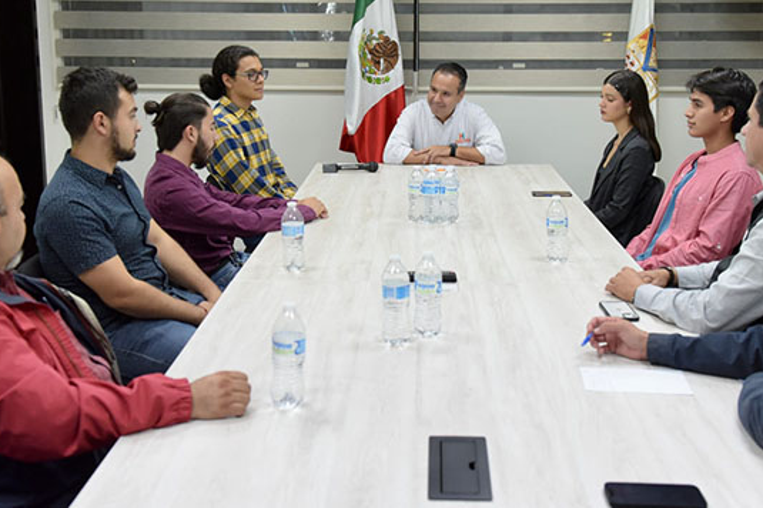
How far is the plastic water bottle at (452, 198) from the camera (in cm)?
328.0
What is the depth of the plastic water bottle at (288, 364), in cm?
162.7
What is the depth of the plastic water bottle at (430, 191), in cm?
324.4
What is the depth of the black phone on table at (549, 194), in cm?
382.8
